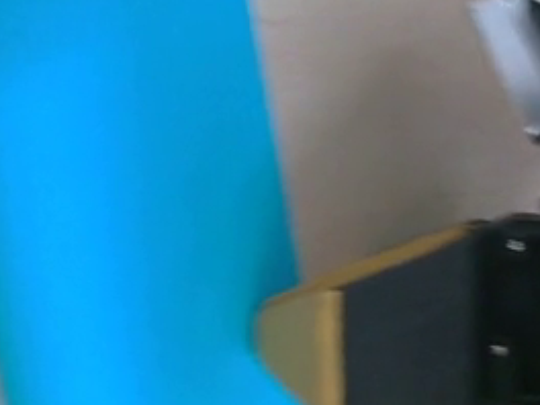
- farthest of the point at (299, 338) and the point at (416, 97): the point at (416, 97)
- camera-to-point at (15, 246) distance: 19.2 cm
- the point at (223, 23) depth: 21.3 cm
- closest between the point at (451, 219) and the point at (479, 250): the point at (479, 250)
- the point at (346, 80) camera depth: 23.3 cm
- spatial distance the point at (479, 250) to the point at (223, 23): 9.0 cm
